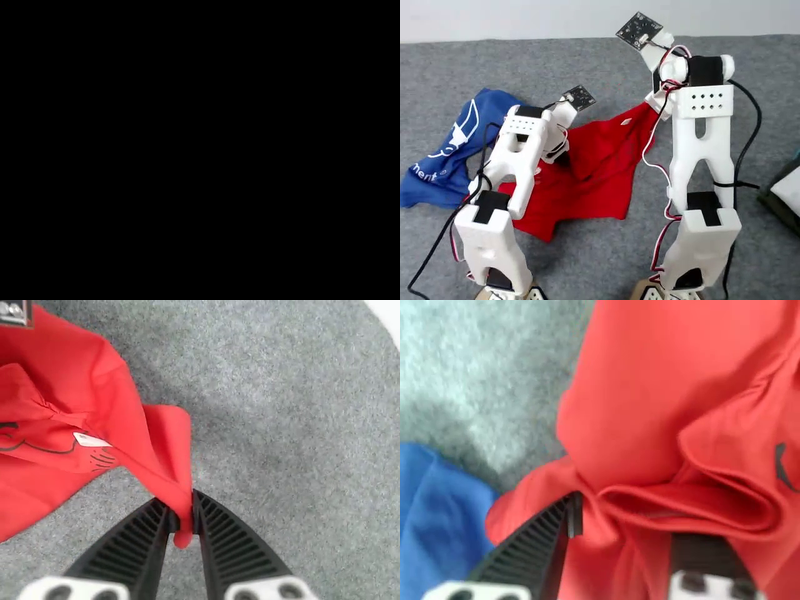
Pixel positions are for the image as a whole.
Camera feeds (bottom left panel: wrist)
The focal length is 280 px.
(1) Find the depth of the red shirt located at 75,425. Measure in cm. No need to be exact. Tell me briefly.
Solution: The distance between the lens and the red shirt located at 75,425 is 21 centimetres.
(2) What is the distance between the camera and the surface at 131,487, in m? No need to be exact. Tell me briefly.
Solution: From where the picture was taken, the surface at 131,487 is about 0.26 metres away.
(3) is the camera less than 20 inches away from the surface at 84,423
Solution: Yes
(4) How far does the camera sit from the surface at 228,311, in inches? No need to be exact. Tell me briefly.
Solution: Looking through the camera, the surface at 228,311 is about 11 inches away.
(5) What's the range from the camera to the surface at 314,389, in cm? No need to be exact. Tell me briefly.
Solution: The estimated depth of the surface at 314,389 from the camera is 31 centimetres.
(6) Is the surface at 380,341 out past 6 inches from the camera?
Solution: Yes
